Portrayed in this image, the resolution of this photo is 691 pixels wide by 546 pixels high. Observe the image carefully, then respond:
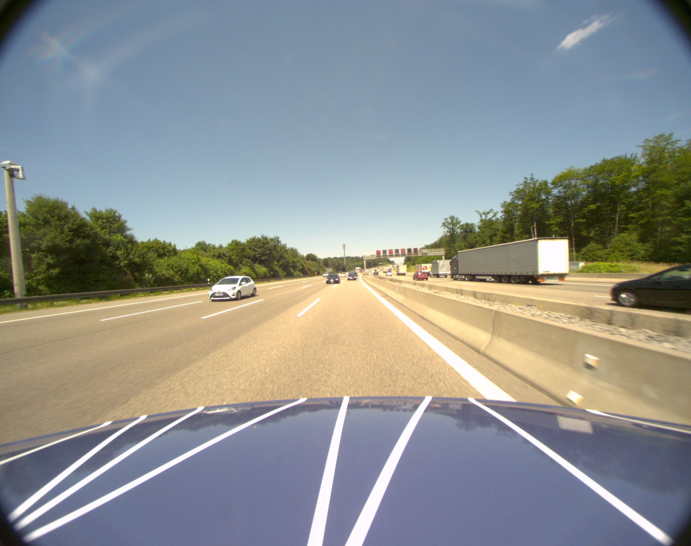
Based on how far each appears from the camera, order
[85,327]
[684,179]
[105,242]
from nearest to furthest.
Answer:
[85,327], [105,242], [684,179]

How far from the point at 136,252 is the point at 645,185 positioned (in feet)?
295

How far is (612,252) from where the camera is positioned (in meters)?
42.7

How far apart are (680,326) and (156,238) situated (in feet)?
146

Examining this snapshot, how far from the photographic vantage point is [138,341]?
6.36m

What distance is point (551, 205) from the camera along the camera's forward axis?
70.1 m

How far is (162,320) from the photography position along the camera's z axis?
933 centimetres

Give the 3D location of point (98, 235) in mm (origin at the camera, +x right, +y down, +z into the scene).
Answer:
(-23178, -3708, 22637)

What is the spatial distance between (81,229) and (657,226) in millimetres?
87549

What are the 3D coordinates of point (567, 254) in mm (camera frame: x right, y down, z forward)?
(16552, -1598, 18207)

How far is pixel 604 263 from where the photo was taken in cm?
2834

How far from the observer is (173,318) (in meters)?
9.77

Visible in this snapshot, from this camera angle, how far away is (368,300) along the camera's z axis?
1397 cm

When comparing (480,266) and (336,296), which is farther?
(480,266)

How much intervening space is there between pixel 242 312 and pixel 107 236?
2436 cm

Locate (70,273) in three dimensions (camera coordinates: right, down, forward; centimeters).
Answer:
(-2313, -21, 2032)

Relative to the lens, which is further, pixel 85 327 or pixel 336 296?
pixel 336 296

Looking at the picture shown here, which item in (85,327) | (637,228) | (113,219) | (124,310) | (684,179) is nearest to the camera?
(85,327)

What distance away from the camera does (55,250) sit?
1940 centimetres

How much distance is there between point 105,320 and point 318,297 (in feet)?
34.4

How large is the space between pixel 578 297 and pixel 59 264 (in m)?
35.2

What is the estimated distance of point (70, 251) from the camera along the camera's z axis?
20708mm
